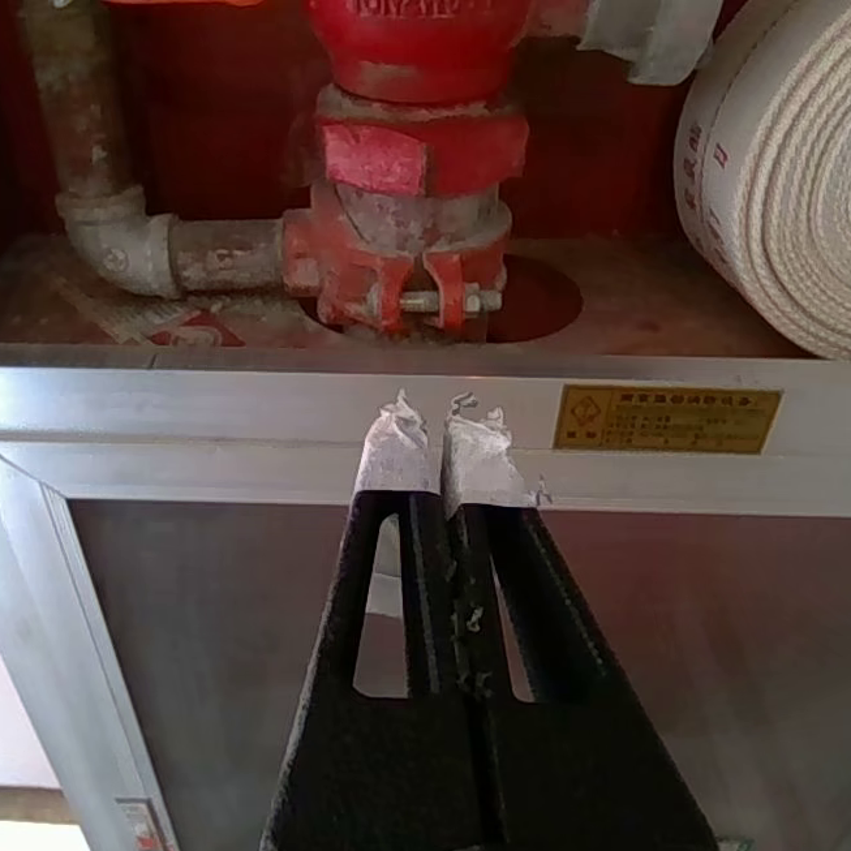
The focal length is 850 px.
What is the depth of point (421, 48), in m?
0.317
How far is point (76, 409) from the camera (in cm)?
38.1
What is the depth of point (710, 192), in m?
0.362
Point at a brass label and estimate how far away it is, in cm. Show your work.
Location: (665, 417)
Endpoints: (557, 416), (773, 421)
Apparent size = √((773 − 557)² + (421 − 416)²) = 216 px
Real size ≈ 9.1 cm
Distance from the camera = focal length × real size / apparent size = 850 × 9.1 / 216 = 35.8 cm
